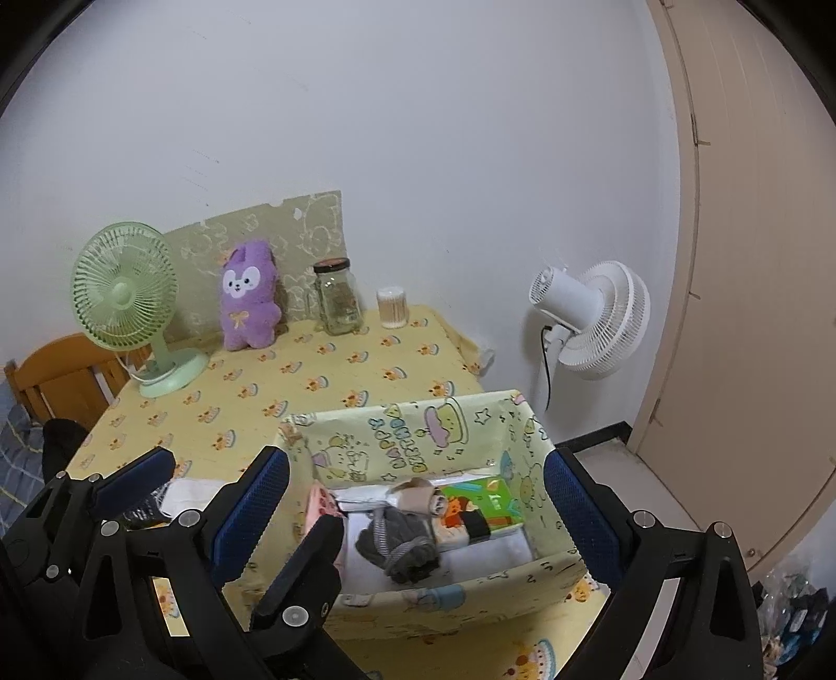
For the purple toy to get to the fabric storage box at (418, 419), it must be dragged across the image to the right.
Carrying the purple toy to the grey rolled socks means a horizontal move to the right in the frame.
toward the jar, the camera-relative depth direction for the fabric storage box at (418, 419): farther
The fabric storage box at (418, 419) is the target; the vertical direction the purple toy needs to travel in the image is down.
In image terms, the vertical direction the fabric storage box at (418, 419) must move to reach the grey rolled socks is down.
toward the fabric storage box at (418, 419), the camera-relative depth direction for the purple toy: closer
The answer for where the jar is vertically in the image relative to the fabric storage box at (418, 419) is up.
